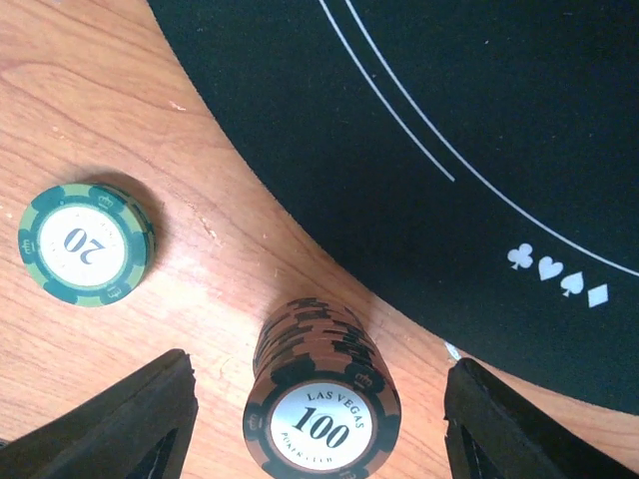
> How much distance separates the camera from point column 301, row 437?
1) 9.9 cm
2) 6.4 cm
1) 9.9 cm
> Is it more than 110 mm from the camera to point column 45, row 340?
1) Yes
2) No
1) Yes
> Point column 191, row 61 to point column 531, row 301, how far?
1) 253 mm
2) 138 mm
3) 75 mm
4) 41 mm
2) 138 mm
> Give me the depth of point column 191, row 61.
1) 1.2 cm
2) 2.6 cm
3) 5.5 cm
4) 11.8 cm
4) 11.8 cm
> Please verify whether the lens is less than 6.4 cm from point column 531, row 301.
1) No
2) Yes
1) No
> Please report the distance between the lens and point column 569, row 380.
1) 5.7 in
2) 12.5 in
1) 5.7 in
